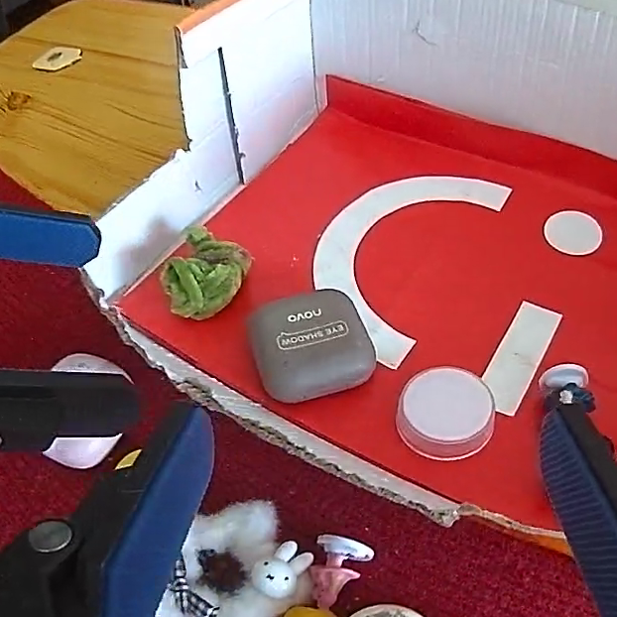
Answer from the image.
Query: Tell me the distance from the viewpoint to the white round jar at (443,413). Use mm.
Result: Depth: 238 mm.
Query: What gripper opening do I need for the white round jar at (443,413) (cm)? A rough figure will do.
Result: Approximately 4 cm.
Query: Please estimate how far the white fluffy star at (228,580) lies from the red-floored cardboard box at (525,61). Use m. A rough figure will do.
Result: Close to 0.29 m.
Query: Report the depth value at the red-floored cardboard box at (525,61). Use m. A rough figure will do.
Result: Close to 0.32 m.
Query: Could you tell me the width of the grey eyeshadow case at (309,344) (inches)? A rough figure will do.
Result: It measures about 2 in.
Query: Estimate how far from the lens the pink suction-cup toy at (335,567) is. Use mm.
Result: It's roughly 195 mm from the lens.
